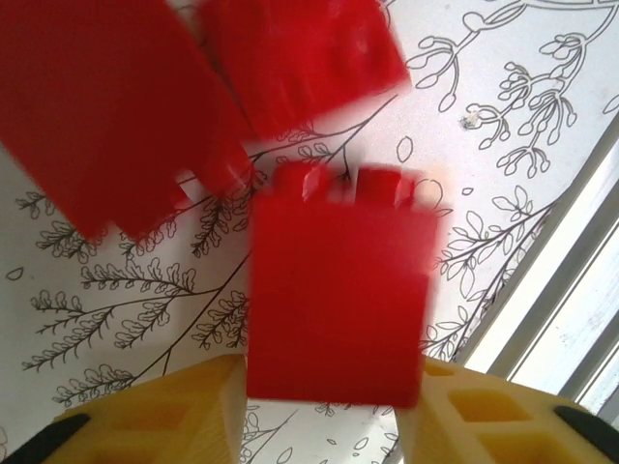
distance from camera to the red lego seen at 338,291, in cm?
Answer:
7.4 cm.
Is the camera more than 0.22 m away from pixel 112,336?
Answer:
no
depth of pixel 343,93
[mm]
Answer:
Depth: 73 mm.
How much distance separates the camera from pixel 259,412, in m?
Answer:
0.107 m from the camera.
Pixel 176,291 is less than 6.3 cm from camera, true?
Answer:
no
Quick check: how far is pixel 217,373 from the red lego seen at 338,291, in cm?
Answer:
approx 3.2 cm
